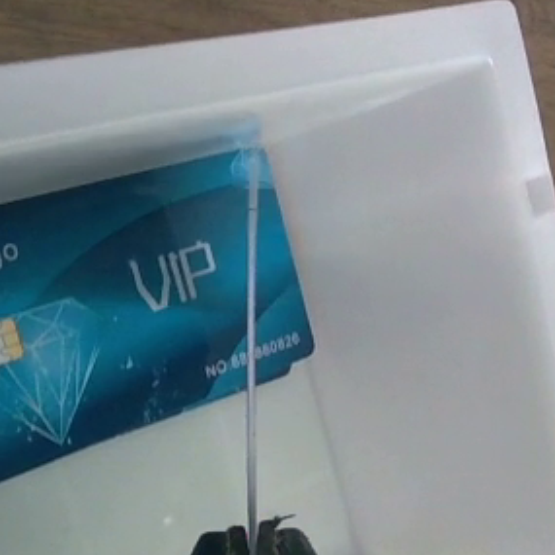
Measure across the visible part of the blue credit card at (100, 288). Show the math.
Actual size ≈ 5.4 cm
Opposite edges: (70, 189), (142, 427)
Size in the image = √((142 - 70)² + (427 - 189)²) = 249 px
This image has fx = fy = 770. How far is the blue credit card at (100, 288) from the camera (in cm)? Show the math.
Depth = focal length × actual size / size in the image = 770 × 5.4 / 249 = 16.7 cm
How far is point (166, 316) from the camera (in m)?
0.17
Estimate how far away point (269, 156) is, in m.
0.18
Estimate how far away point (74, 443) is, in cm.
16.0
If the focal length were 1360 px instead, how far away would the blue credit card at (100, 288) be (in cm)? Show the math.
Depth = focal length × actual size / size in the image = 1360 × 5.4 / 249 = 29.5 cm
